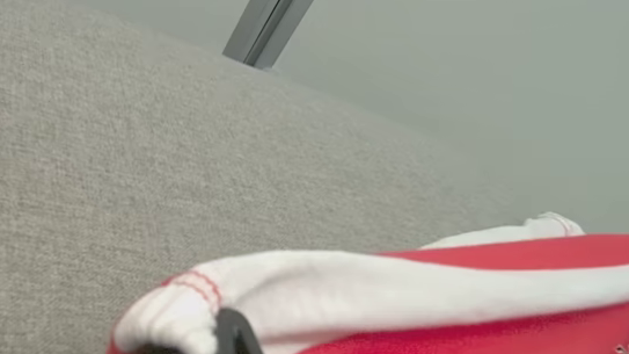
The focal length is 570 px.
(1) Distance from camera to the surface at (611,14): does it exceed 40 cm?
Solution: yes
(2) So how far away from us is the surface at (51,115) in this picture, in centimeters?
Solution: 18.5 cm
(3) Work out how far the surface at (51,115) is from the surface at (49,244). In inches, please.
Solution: 2.4 in
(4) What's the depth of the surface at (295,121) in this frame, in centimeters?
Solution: 29.4 cm
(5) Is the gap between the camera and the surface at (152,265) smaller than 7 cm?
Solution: no
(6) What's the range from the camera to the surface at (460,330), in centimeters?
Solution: 15.0 cm
